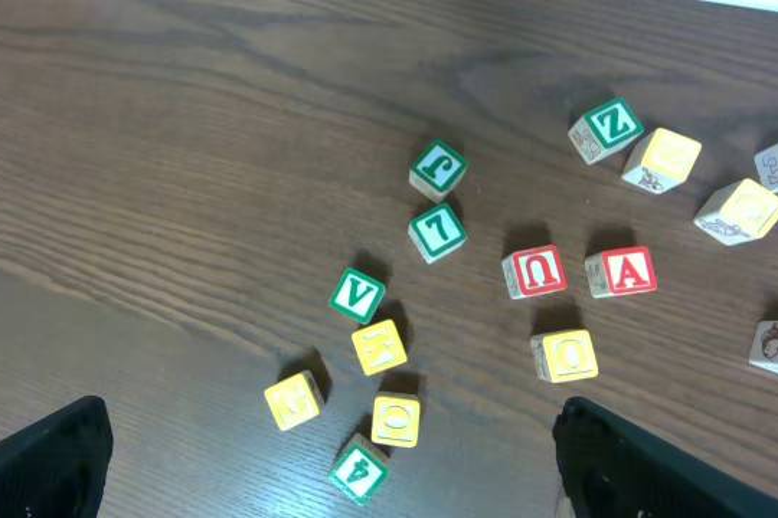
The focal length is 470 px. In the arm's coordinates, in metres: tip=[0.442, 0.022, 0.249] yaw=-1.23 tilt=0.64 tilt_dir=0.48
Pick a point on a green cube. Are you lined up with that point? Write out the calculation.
Green cube: pixel (435, 229)
Going straight down, the gripper lands at: (362, 369)
Offset right in the image ~ 0.051 m
Offset up in the image ~ 0.095 m
Image right, in the arm's axes = (cos(yaw), sin(yaw)) = (cos(-1.23), sin(-1.23)) = (0.334, -0.942)
Image up, in the arm's axes = (-sin(yaw), cos(yaw)) = (0.942, 0.334)
Move = offset right * image right + offset up * image up = 0.051 * (0.334, -0.942) + 0.095 * (0.942, 0.334) = (0.107, -0.016) m
New position = tip + move = (0.442, 0.022) + (0.107, -0.016) = (0.549, 0.006) m
Distance to move = sqrt(0.107**2 + (-0.016)**2) = 0.108 m
Lined up (within 0.02 m)? 0.108 >= 0.02, so no
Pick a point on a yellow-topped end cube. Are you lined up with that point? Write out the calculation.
Yellow-topped end cube: pixel (291, 396)
Going straight down, the gripper lands at: (362, 369)
Offset right in the image ~ -0.049 m
Offset up in the image ~ -0.018 m
Image right, in the arm's axes = (cos(yaw), sin(yaw)) = (cos(-1.23), sin(-1.23)) = (0.334, -0.942)
Image up, in the arm's axes = (-sin(yaw), cos(yaw)) = (0.942, 0.334)
Move = offset right * image right + offset up * image up = -0.049 * (0.334, -0.942) + (-0.018) * (0.942, 0.334) = (-0.033, 0.040) m
New position = tip + move = (0.442, 0.022) + (-0.033, 0.040) = (0.409, 0.062) m
Distance to move = sqrt((-0.033)**2 + 0.040**2) = 0.052 m
Lined up (within 0.02 m)? 0.052 >= 0.02, so no
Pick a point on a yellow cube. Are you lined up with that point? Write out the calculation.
Yellow cube: pixel (564, 351)
Going straight down, the gripper lands at: (362, 369)
Offset right in the image ~ 0.130 m
Offset up in the image ~ 0.012 m
Image right, in the arm's axes = (cos(yaw), sin(yaw)) = (cos(-1.23), sin(-1.23)) = (0.334, -0.942)
Image up, in the arm's axes = (-sin(yaw), cos(yaw)) = (0.942, 0.334)
Move = offset right * image right + offset up * image up = 0.130 * (0.334, -0.942) + 0.012 * (0.942, 0.334) = (0.055, -0.118) m
New position = tip + move = (0.442, 0.022) + (0.055, -0.118) = (0.497, -0.096) m
Distance to move = sqrt(0.055**2 + (-0.118)**2) = 0.130 m
Lined up (within 0.02 m)? 0.130 >= 0.02, so no
